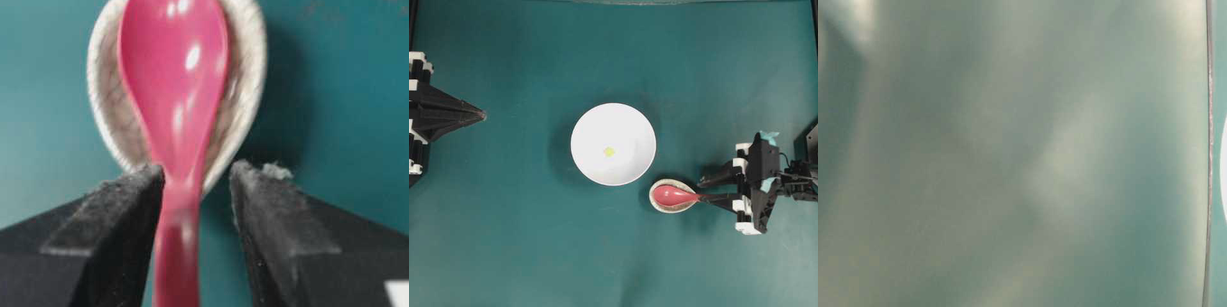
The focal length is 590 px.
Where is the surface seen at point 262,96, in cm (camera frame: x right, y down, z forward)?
(2.2, -2.1, 22.0)

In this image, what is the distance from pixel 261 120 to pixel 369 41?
0.167 feet

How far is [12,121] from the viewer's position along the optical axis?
0.767ft

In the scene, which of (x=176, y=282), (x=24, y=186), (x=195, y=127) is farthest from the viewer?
(x=24, y=186)

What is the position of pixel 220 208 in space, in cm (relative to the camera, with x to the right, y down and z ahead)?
(0.6, 1.9, 20.6)

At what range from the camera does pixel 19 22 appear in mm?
252

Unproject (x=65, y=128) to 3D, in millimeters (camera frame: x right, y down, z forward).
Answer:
(-54, -10, 228)

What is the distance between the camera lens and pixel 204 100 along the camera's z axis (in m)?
0.194

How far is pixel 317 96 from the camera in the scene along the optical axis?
21.6cm

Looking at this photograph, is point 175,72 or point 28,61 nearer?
point 175,72

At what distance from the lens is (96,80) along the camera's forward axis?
0.203 m

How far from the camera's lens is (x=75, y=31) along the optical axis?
0.245 meters

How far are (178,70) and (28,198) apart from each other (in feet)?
0.245

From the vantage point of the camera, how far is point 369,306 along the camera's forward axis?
79mm

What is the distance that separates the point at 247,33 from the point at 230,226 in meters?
0.066

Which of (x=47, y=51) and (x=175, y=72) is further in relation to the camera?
(x=47, y=51)

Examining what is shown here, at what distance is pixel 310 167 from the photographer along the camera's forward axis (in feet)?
0.675

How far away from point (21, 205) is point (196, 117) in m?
0.077

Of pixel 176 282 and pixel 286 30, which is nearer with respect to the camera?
pixel 176 282

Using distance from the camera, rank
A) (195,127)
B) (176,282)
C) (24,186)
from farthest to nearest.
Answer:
(24,186) → (195,127) → (176,282)

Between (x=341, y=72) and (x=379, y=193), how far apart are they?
0.048 m

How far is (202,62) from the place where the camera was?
201 mm
